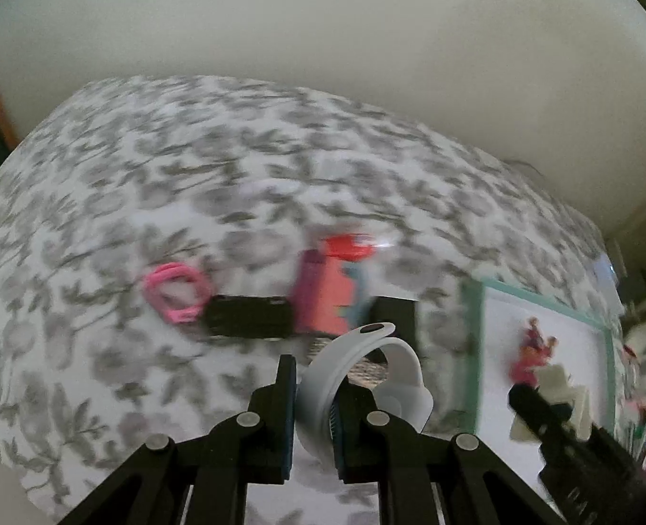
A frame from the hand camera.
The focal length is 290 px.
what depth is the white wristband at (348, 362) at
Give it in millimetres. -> approximately 97 millimetres
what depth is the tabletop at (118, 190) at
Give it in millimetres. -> approximately 297 millimetres
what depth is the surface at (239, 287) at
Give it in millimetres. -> approximately 260 millimetres
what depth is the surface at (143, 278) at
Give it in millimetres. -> approximately 247 millimetres
